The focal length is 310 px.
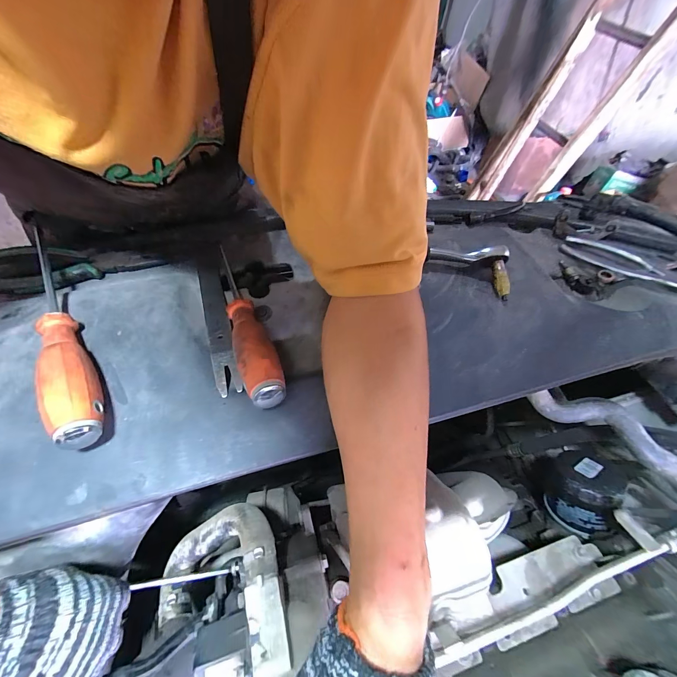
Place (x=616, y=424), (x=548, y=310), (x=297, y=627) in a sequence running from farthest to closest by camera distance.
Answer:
(x=616, y=424) > (x=548, y=310) > (x=297, y=627)

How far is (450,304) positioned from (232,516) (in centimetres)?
28.9

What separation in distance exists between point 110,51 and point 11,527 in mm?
282

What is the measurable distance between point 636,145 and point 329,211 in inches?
87.37

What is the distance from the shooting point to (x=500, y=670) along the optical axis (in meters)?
0.28

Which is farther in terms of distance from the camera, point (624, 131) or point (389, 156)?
point (624, 131)

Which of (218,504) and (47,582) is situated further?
(218,504)

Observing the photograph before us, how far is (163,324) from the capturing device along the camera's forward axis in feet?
0.92

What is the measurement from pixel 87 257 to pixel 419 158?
0.36m

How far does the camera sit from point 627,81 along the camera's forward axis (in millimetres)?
1123

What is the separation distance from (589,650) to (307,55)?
514mm

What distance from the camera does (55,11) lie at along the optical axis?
0.14 meters

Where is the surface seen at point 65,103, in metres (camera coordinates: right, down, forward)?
(-0.134, -0.116, 0.153)

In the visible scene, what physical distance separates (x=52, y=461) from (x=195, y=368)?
10.9 cm

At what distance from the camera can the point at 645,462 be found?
0.36 meters

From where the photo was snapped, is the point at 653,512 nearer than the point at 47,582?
No

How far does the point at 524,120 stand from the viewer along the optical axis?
1.45 m

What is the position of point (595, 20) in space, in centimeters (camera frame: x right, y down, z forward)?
(94.4, -116.8, 114.6)

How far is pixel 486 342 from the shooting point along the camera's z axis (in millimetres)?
299

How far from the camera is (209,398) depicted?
0.25 meters

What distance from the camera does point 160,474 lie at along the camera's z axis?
217 mm

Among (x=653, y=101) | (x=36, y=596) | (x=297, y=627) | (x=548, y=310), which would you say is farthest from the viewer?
(x=653, y=101)

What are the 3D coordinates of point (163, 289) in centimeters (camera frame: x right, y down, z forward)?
(-17.3, -4.8, 30.7)
